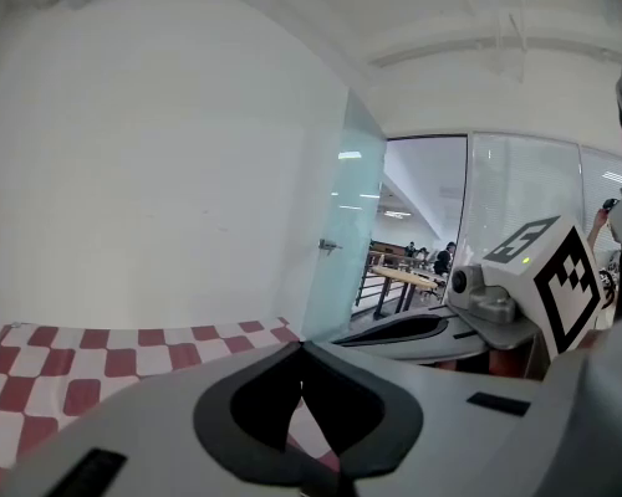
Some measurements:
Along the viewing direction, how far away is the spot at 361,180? 1.686 m
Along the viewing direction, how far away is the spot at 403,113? 1.805 m
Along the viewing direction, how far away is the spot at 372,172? 1.820 m
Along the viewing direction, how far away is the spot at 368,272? 2.949 m
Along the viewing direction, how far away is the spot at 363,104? 1.485 m
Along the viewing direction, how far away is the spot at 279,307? 1.417 m
